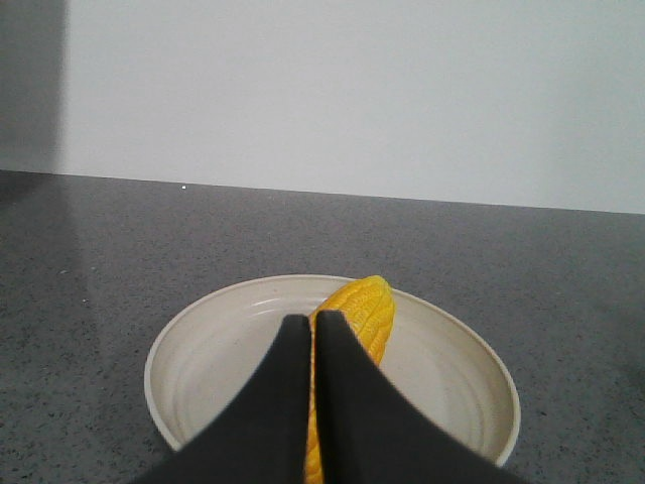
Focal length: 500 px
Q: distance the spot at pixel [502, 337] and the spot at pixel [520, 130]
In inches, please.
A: approximately 13.6 inches
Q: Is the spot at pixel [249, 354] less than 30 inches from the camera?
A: yes
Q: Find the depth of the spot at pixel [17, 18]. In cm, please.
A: approximately 58.2 centimeters
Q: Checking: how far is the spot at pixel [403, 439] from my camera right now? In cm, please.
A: approximately 6.8 centimeters
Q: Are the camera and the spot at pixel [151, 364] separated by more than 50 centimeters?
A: no
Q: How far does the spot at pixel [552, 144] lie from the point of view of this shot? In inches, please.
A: approximately 24.8 inches
